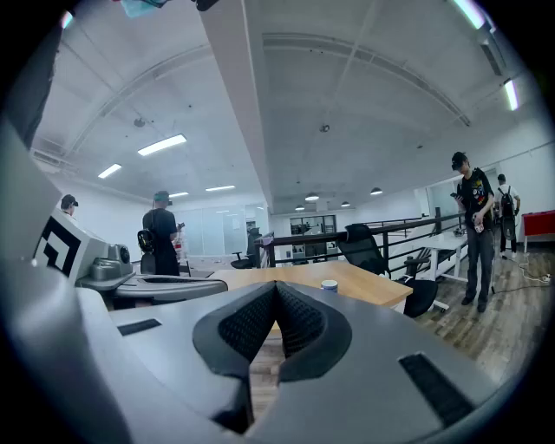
Question: Estimate the camera's range to pixel (238, 277). Reply in plain English.
Answer: The camera depth at pixel (238, 277) is 0.93 meters.

Question: So is pixel (362, 266) further from the camera than 2 meters, would you say? Write 1 for yes and 0 for no.
Answer: 0

Question: Measure how far pixel (264, 173) and pixel (331, 112) are from each other. Reply in plain English.
Answer: Between pixel (264, 173) and pixel (331, 112), the distance is 1.90 meters.

Question: Is the camera more than 6.5 meters away from pixel (345, 133)? Write 1 for yes and 0 for no.
Answer: 0

Question: How far does the camera sit from pixel (170, 151)? Reply in plain English.
Answer: Pixel (170, 151) has a depth from the camera of 2.71 meters.

Question: depth of pixel (331, 112)
Reply in plain English.
Answer: The distance between the lens and pixel (331, 112) is 2.10 meters.

